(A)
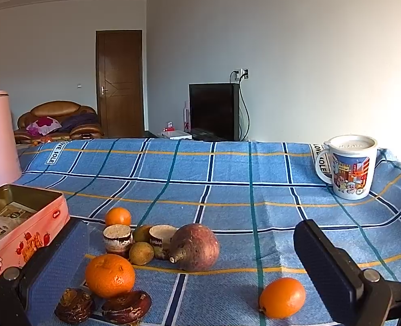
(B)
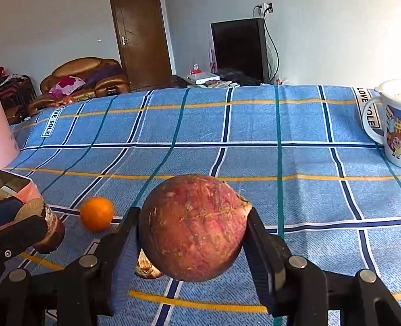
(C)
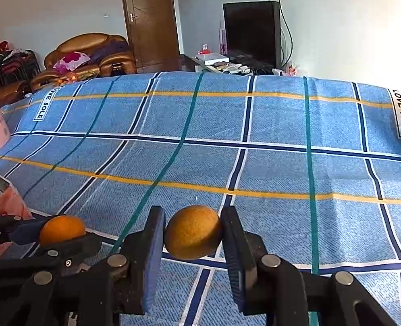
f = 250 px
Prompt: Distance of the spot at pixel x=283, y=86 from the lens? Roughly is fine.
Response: 32 centimetres

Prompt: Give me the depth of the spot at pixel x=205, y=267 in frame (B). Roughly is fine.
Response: 9 centimetres

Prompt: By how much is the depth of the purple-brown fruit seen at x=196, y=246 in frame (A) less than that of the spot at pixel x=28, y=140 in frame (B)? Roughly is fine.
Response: 25 centimetres

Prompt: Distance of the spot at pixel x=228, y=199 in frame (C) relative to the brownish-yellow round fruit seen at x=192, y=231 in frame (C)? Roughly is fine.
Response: 13 centimetres

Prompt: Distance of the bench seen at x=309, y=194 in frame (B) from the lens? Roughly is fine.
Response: 24 centimetres

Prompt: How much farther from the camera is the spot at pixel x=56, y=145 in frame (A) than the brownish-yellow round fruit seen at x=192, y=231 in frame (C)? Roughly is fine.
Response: 47 centimetres

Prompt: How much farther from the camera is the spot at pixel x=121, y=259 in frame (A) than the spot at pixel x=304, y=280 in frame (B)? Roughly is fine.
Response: 14 centimetres

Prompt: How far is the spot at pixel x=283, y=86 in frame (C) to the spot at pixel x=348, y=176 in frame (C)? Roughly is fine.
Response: 15 centimetres

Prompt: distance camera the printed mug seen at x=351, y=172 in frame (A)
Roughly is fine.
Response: 36 centimetres

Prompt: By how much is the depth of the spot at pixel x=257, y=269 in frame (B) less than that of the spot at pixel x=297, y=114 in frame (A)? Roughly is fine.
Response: 132 centimetres

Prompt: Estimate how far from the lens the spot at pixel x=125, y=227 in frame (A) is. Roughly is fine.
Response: 27 centimetres

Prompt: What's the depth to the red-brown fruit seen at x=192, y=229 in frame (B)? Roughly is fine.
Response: 9 centimetres

